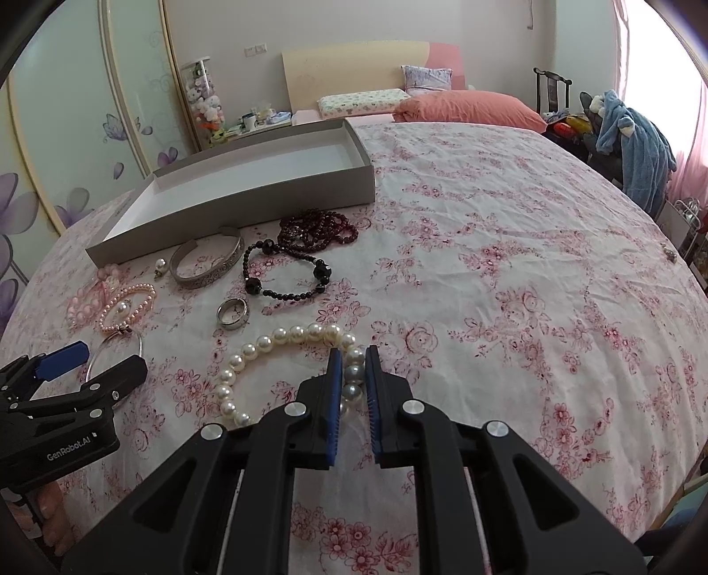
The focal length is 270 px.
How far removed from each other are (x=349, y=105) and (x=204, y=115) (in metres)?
1.13

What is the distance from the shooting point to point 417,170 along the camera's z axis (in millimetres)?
266

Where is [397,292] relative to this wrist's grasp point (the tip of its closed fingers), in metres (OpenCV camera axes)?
(0.024, -0.033, 0.028)

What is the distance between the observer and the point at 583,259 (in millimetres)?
159

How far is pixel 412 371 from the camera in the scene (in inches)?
4.84

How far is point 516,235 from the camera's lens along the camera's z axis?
18.4cm

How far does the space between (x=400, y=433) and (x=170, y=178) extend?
0.47m

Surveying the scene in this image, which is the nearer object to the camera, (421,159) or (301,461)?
(301,461)

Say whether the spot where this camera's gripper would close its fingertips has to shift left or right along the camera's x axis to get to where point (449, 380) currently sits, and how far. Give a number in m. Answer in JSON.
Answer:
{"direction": "right", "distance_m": 0.044}

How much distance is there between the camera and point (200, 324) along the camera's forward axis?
0.507ft

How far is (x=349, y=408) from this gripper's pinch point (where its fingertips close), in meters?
0.02

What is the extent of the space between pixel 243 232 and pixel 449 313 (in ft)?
0.58

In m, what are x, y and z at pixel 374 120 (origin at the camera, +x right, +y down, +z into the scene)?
(0.129, -1.025, 1.450)

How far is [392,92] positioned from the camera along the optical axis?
1665 millimetres

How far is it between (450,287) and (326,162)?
8.90 inches

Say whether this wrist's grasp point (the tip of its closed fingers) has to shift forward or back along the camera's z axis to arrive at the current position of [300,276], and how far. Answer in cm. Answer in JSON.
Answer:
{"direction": "forward", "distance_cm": 4.5}

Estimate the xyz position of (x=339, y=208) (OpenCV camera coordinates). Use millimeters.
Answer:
(-12, -67, 225)

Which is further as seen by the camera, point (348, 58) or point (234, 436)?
point (348, 58)

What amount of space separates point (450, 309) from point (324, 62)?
2260 mm

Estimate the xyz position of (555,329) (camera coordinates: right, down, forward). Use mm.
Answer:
(116, 24, 124)

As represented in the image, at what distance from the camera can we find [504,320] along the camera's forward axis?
0.14m

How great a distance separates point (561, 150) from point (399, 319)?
0.48m

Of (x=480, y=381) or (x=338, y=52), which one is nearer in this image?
(x=480, y=381)

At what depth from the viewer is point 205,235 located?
0.723 feet

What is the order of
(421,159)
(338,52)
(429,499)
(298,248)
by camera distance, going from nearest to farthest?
(429,499), (298,248), (421,159), (338,52)

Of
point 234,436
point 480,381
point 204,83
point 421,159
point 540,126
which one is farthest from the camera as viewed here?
point 204,83

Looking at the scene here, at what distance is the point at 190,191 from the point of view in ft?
1.00
